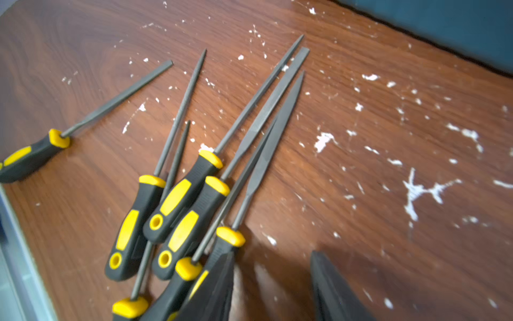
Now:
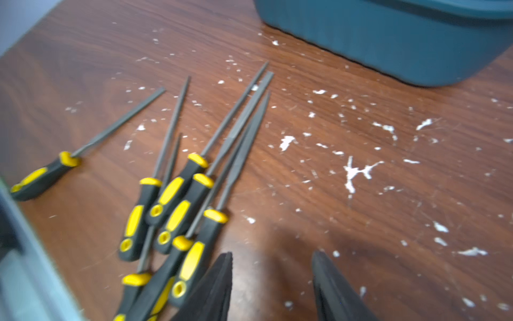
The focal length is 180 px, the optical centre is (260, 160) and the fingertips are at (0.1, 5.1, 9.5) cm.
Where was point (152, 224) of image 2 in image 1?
[151, 239]
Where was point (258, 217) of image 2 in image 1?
[282, 238]
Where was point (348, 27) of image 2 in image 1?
out of view
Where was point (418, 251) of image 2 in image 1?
out of view
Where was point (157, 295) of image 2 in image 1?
out of view
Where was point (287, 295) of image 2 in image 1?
out of view
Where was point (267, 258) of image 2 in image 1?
[291, 295]
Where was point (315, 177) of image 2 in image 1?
[361, 192]
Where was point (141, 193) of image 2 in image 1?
[139, 192]
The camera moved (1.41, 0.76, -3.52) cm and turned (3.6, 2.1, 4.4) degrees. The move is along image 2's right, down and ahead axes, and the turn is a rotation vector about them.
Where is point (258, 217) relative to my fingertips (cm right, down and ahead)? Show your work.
Match in image 1: (282, 238)
Lens distortion: small
Corrected for the turn = (282, 238) rotated by (-3.6, -2.1, -4.4) degrees = (282, 250)
Shift in y = 250 - 217 = 33 px
Pixels from centre = 250 - 160 = 90 px
Depth = (focal length × move down - pixels from centre × move ahead) / shift = (180 × 0.76 - 90 × (-3.52)) / 33 = (136.8 - (-316.8)) / 33 = 453.6 / 33 = 13.7 cm
Right of the camera ≈ -0.1 cm
Down from the camera ≈ 4.1 cm
From the fingertips = (right, down, depth) - fingertips = (-0.1, 4.1, 13.7) - (0.1, 5.1, 9.5) = (-0.2, -1.0, 4.2) cm
Between the fingers? no
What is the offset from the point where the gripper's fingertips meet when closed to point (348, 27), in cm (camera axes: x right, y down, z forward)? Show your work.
Match in image 1: out of view, so can't triangulate
Estimated depth ≈ 14.9 cm
Right of the camera ≈ 7.3 cm
Down from the camera ≈ -10.2 cm
From the fingertips = (right, down, depth) - fingertips = (7.3, -10.2, 14.9) - (0.1, 5.1, 9.5) = (7.2, -15.3, 5.4) cm
Between the fingers? no
